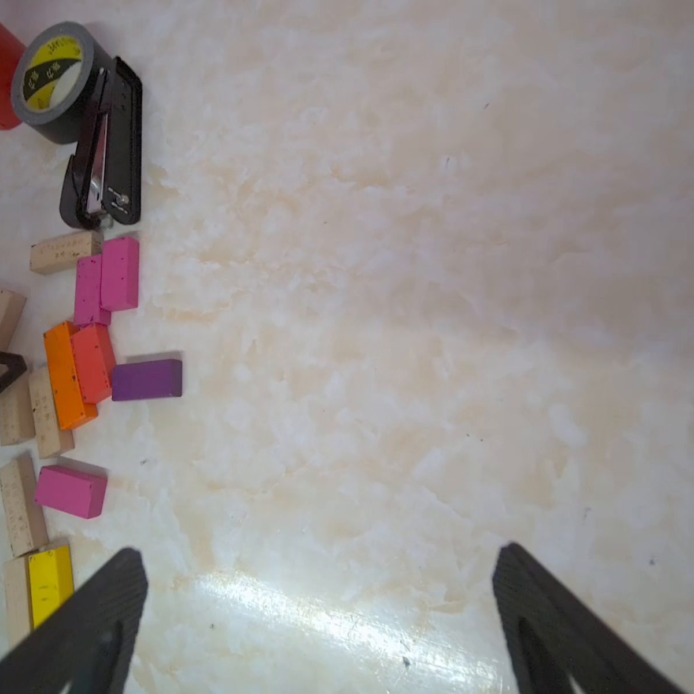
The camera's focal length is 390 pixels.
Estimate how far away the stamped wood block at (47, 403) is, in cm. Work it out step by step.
Actual size ≈ 7.7 cm
Edge pixels: (41, 367), (57, 455)
Size in pixels = √((57 − 41)² + (455 − 367)²) = 89 px
Distance from the camera = focal length × actual size / size in pixels = 390 × 7.7 / 89 = 33.7 cm
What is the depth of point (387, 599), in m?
0.260
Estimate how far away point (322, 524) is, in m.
0.279
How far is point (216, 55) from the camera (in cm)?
37.3
